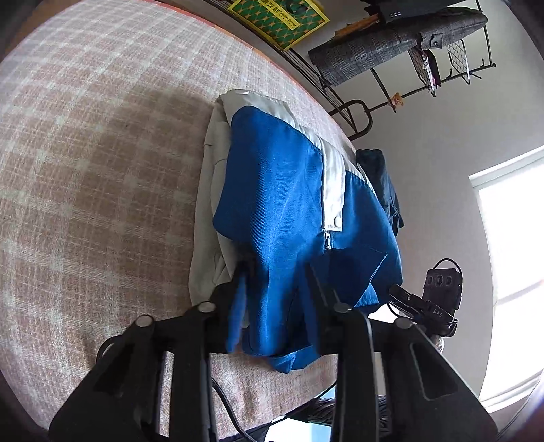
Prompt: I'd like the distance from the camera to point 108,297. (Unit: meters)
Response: 0.115

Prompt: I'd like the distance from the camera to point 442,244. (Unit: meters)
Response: 1.056

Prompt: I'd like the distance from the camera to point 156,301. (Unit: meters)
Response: 0.142

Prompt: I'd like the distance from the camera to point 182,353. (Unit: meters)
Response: 0.052

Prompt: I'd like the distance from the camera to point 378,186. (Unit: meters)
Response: 0.561

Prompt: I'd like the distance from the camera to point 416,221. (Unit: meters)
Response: 1.222

